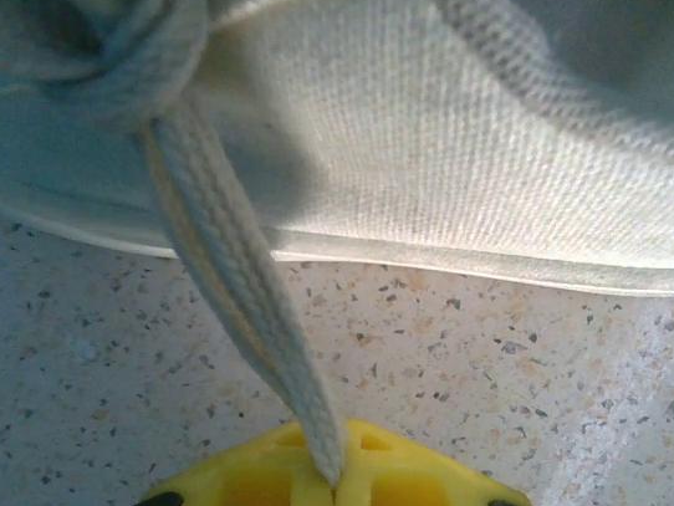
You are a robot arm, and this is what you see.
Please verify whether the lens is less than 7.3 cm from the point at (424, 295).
Nope.
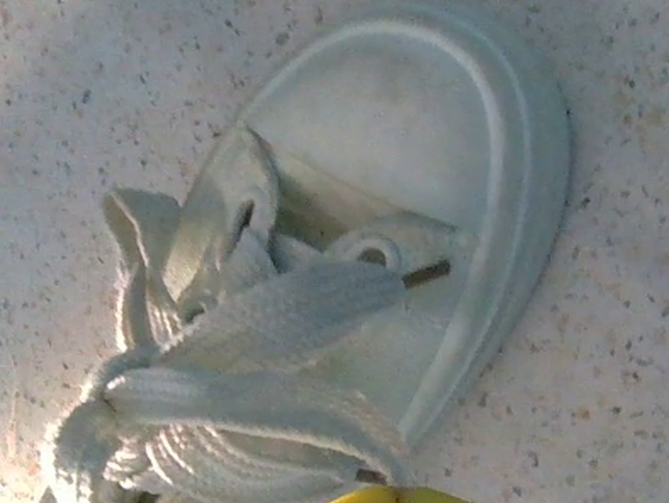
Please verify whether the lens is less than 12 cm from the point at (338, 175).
Nope.
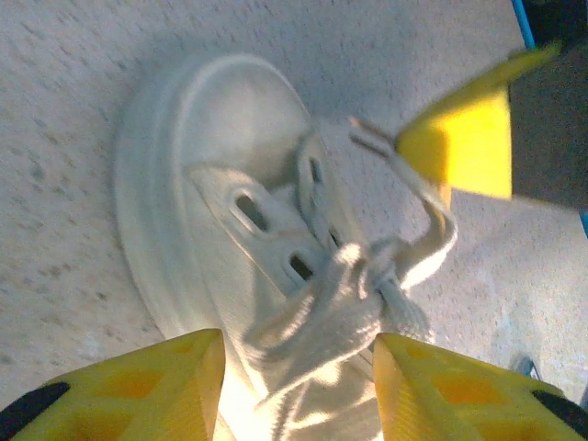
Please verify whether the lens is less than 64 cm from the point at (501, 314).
Yep.
